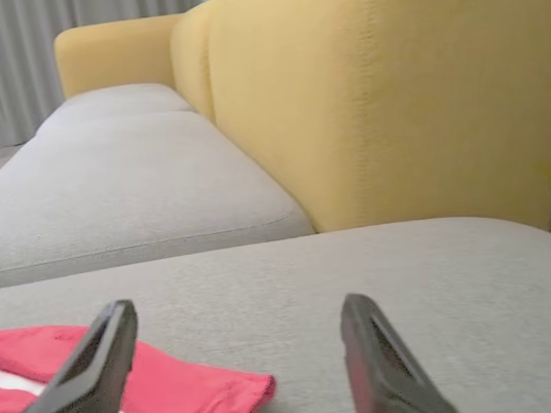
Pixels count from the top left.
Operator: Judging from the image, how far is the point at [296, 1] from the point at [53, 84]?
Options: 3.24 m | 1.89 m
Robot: 3.24 m
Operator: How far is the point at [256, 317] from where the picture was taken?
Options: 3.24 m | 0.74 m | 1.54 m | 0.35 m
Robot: 0.35 m
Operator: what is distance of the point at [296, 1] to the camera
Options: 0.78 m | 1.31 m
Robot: 0.78 m
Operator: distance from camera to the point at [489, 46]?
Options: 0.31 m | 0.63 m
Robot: 0.63 m
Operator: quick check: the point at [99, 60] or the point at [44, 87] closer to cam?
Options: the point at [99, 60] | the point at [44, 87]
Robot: the point at [99, 60]
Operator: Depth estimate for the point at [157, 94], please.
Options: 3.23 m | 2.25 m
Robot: 2.25 m
